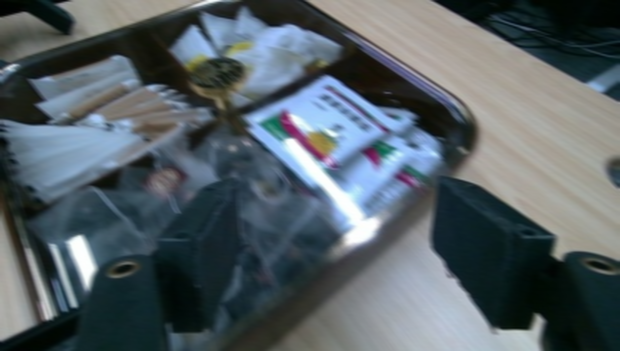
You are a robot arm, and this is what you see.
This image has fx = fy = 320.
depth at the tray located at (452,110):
22 centimetres
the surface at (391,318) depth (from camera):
19 centimetres
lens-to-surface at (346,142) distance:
21 centimetres
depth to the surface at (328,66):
25 centimetres
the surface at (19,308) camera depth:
19 centimetres
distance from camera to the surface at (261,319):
13 centimetres
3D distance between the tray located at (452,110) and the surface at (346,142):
8 centimetres
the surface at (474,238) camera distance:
8 centimetres
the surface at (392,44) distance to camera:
36 centimetres
